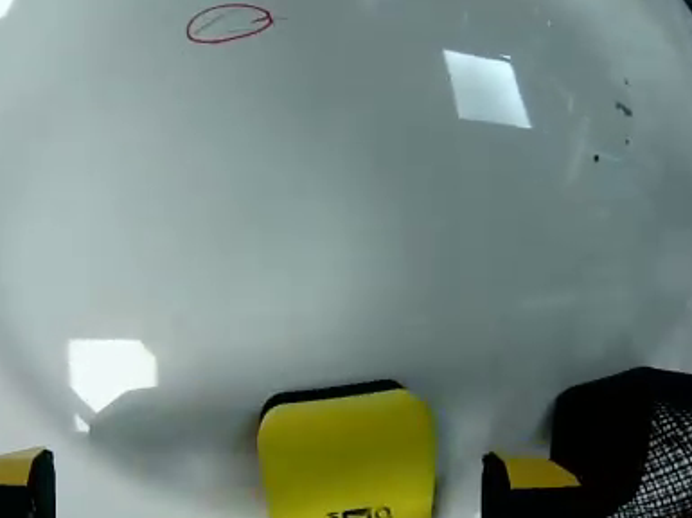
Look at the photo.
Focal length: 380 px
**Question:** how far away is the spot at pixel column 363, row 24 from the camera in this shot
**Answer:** I'd say 142 millimetres.

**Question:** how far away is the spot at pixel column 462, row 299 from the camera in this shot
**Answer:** I'd say 130 millimetres.

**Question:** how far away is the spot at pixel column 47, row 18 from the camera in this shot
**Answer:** I'd say 123 millimetres.

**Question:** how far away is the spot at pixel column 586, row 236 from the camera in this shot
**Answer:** I'd say 144 millimetres.

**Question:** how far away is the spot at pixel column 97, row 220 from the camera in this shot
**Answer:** I'd say 115 millimetres.

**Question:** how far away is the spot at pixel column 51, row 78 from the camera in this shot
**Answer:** I'd say 119 millimetres.

